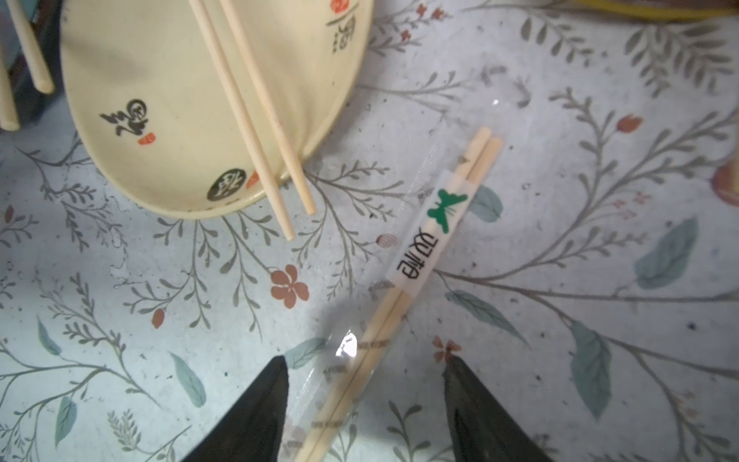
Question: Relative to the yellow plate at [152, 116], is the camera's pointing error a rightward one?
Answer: yes

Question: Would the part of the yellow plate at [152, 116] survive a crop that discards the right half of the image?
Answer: yes

